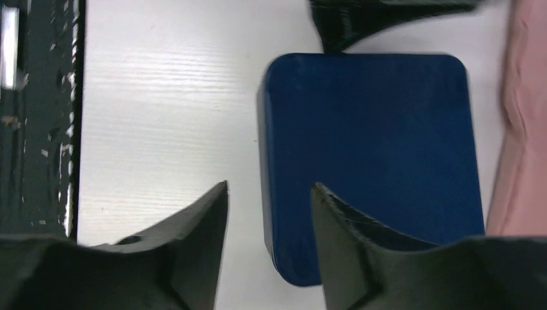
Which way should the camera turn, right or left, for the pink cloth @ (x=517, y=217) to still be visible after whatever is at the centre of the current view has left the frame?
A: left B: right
B
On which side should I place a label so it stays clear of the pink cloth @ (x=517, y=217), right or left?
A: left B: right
A
